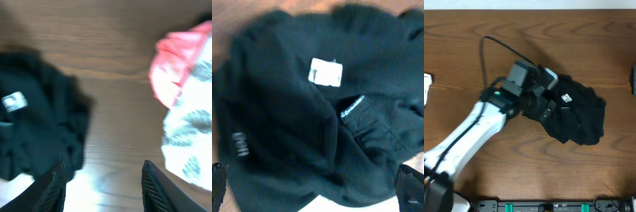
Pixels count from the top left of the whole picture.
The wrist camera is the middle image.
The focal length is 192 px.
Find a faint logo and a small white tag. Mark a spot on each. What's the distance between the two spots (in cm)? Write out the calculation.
Faint logo: at (239, 143), depth ≈ 15.6 cm
Small white tag: at (325, 72), depth ≈ 18.4 cm
Offset in the image plane ≈ 9.7 cm
Depth offset = 18.4 - 15.6 = 2.8 cm
Straight-line distance = √(offset in the image plane² + depth offset²) = √(9.7² + 2.8²) = 10.1 cm
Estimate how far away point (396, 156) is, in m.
0.19
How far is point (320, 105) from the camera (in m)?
0.14
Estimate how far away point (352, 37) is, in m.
0.20
